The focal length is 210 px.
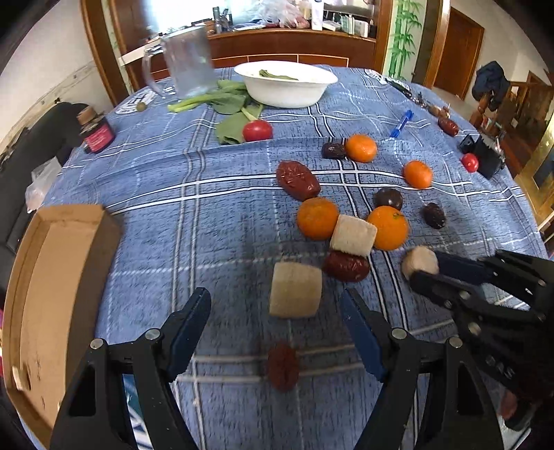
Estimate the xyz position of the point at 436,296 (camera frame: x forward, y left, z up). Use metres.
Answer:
(0.103, -0.103, -0.041)

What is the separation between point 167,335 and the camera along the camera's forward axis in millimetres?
70

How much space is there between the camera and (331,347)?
12.3 cm

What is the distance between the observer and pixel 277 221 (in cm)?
17.3

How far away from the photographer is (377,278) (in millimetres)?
146

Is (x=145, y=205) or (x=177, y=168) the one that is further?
(x=177, y=168)

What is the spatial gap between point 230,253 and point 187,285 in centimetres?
4.2

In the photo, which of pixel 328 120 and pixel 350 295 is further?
pixel 328 120

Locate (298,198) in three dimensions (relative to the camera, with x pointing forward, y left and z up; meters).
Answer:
(0.180, -0.019, 0.029)

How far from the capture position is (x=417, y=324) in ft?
0.41

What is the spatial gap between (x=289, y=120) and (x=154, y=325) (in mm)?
274

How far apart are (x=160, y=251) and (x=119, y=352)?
0.12 metres

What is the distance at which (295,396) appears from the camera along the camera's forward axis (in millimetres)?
107

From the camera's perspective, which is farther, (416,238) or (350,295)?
(416,238)

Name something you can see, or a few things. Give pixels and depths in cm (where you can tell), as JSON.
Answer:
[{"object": "white bowl", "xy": [286, 83], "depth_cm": 21.9}, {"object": "square block", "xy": [295, 289], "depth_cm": 11.9}, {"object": "small jar", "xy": [97, 133]}, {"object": "red date", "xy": [283, 366], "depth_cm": 10.8}, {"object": "glass mug", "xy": [189, 61]}, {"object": "open cardboard box", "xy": [52, 284]}]

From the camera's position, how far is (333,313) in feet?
0.44

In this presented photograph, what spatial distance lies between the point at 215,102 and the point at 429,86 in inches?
36.78

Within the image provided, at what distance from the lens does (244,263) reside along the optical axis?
0.16 metres
